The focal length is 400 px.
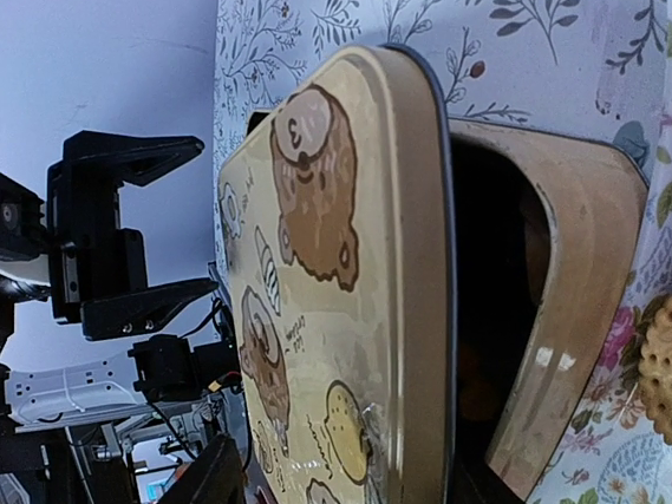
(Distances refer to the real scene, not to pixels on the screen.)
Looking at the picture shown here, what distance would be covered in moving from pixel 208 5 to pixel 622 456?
2.212ft

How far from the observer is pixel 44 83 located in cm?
44.6

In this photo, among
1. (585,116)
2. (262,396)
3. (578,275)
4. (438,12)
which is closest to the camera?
(578,275)

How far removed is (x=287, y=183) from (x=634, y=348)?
0.363 ft

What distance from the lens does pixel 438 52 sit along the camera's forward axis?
14.8 cm

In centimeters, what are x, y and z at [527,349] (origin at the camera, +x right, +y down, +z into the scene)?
(3.5, 1.8, 6.6)

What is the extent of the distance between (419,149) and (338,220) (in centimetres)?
2.7

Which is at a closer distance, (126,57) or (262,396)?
(262,396)

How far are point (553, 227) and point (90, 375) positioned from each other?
1.773 ft

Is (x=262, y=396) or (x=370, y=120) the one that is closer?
(x=370, y=120)

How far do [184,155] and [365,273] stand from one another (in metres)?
0.19

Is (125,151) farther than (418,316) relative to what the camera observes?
Yes

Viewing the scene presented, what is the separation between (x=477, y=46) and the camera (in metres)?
0.13

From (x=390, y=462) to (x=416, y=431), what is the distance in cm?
1.0

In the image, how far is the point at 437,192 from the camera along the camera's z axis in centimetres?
6.8

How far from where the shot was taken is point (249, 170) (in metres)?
0.15

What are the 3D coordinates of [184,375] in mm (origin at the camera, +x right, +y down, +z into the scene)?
(-193, 159, 474)

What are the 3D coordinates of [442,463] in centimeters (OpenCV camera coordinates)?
(2.2, 4.4, 7.5)

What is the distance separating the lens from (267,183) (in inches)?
5.33

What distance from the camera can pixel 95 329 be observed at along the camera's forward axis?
19.1 centimetres

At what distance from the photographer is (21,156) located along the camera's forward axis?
470mm

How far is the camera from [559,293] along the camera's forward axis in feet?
0.20

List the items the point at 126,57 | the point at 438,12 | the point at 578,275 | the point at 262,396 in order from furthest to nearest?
the point at 126,57, the point at 262,396, the point at 438,12, the point at 578,275
